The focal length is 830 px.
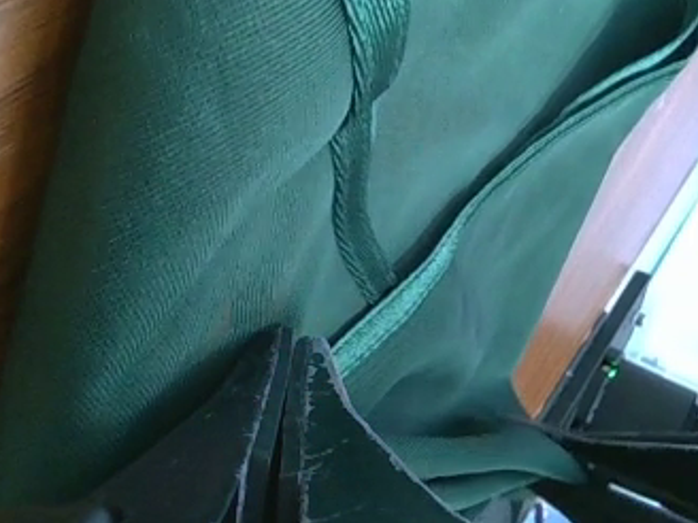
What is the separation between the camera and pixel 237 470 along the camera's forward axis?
8.5 cm

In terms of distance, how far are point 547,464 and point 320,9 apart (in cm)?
16.5

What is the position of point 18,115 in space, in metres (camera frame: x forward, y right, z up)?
(0.084, -0.034, 0.015)

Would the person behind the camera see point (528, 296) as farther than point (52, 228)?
Yes

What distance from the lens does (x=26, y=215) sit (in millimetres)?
91

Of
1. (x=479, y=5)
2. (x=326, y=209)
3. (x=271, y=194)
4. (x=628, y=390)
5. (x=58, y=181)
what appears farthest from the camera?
(x=628, y=390)

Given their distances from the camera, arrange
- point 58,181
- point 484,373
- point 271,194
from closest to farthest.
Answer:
point 58,181
point 271,194
point 484,373

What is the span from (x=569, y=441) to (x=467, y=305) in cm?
5.2

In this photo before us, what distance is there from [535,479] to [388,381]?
0.206 feet

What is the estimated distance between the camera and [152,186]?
0.097 meters

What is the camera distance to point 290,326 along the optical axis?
15.0cm

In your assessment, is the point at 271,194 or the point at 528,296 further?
the point at 528,296

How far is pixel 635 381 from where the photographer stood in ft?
1.706

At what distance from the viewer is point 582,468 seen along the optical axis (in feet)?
0.789

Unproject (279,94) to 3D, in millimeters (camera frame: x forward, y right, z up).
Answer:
(110, -9, 22)

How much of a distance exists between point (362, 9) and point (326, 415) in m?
0.057

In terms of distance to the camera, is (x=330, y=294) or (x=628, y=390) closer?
(x=330, y=294)

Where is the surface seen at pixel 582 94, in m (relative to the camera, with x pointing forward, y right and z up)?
(0.253, 0.072, 0.051)

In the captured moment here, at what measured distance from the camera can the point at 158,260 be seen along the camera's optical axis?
0.335ft

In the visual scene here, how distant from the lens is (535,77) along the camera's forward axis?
0.700ft

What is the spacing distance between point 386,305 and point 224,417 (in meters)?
0.086

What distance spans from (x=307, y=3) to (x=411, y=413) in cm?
14.4

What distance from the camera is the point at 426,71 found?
0.533ft
